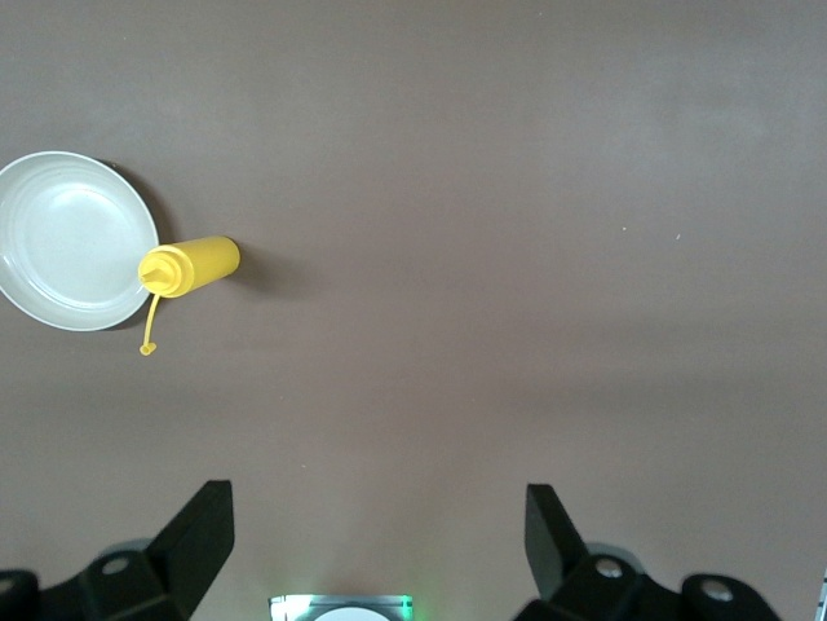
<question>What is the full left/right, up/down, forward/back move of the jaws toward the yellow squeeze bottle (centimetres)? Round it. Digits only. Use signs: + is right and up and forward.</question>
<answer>(-19, +7, +28)</answer>
